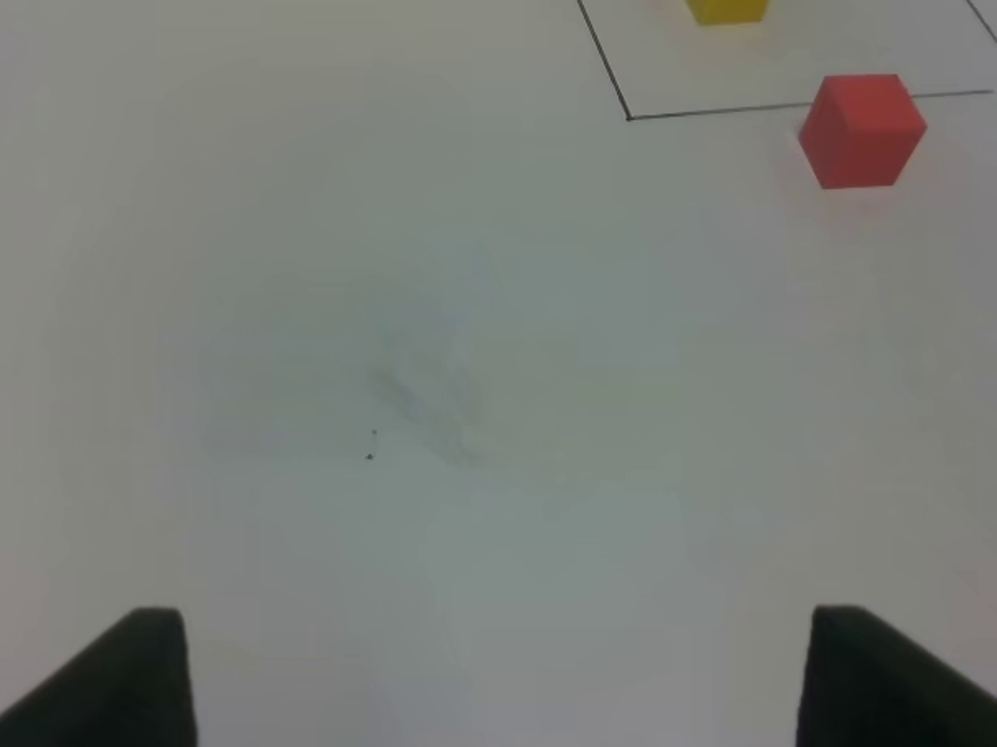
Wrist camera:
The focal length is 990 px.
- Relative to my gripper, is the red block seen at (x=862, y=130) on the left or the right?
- right
